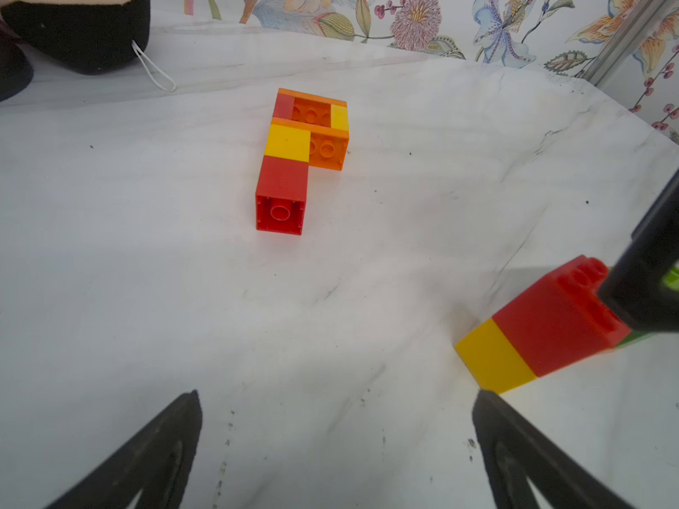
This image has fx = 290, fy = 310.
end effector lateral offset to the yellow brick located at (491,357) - 8.1 cm to the right
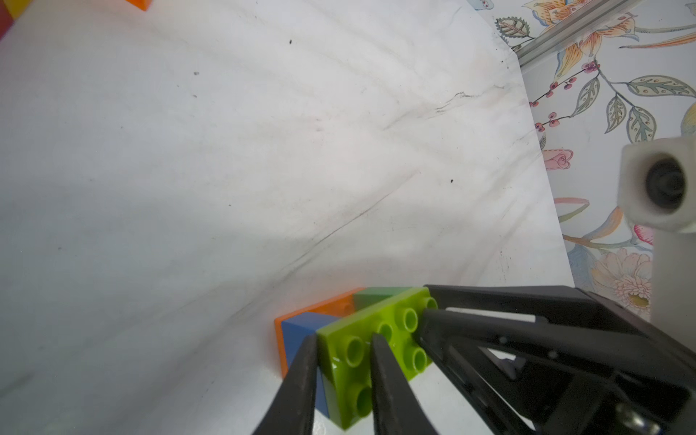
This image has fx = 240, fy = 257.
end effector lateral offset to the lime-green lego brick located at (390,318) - 1.9 cm to the right
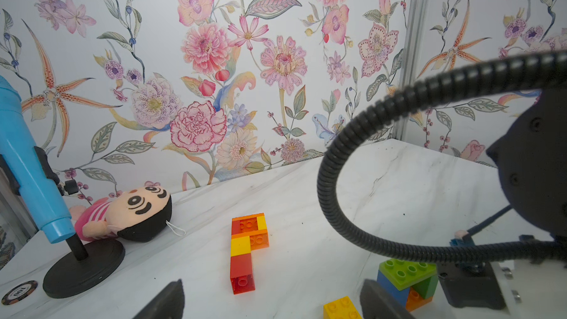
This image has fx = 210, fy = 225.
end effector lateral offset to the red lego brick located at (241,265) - 4.6 cm to the left
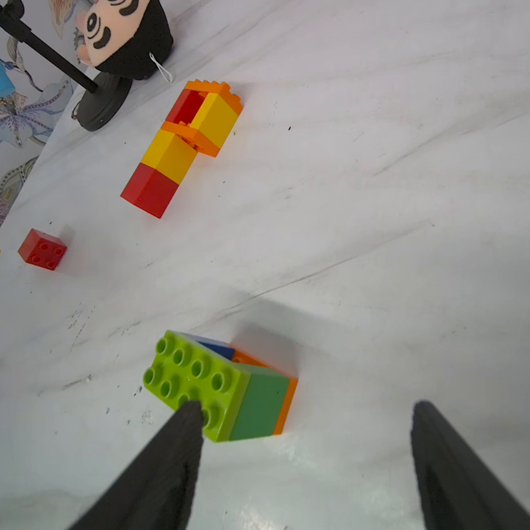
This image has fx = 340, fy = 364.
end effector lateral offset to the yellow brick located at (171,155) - 13.6 cm to the left
